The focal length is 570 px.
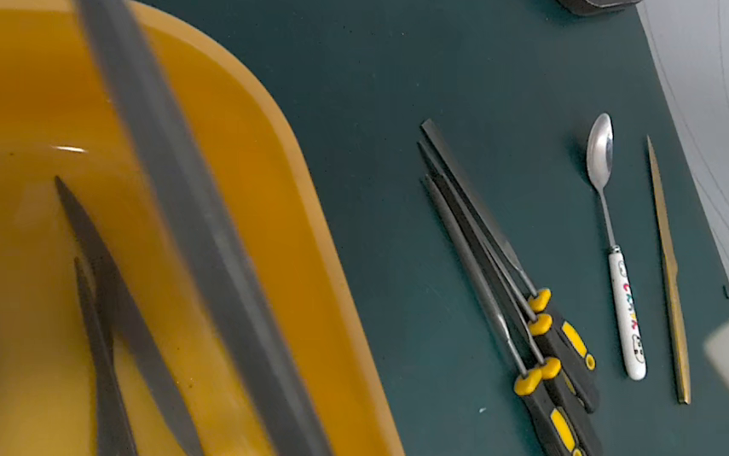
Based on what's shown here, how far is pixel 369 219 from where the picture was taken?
272mm

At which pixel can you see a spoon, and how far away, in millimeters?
(618, 286), 379 millimeters

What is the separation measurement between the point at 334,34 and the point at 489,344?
0.551ft

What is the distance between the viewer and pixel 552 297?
342 millimetres

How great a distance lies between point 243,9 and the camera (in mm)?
259

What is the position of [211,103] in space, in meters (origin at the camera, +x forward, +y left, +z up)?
(0.174, 0.042, 0.034)

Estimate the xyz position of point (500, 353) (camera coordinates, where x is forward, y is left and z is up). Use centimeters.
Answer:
(30.3, -7.4, -6.2)

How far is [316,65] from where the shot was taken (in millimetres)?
276

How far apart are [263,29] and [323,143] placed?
0.05m

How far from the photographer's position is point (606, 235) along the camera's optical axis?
398 millimetres

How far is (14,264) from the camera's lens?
0.19m

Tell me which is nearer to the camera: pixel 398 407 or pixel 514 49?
pixel 398 407

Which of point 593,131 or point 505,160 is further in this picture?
point 593,131

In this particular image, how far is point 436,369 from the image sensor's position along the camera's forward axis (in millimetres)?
273

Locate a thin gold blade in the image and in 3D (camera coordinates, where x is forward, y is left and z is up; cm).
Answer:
(670,286), at (43.4, -25.0, -4.5)

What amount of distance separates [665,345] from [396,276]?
26.4 cm

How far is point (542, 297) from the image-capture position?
0.32 metres

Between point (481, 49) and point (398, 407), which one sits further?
point (481, 49)

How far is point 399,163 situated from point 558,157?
0.15 m
